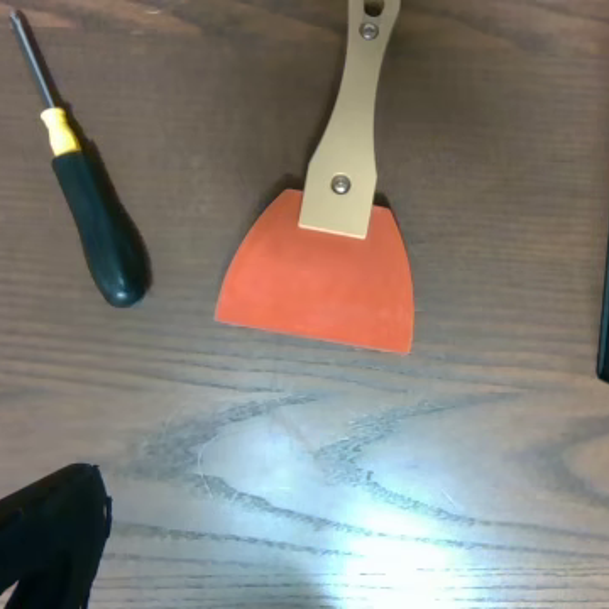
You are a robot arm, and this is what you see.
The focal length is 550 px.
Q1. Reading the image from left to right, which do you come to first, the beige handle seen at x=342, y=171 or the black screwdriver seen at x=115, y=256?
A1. The black screwdriver

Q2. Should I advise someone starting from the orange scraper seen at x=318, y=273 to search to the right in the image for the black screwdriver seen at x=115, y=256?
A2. No

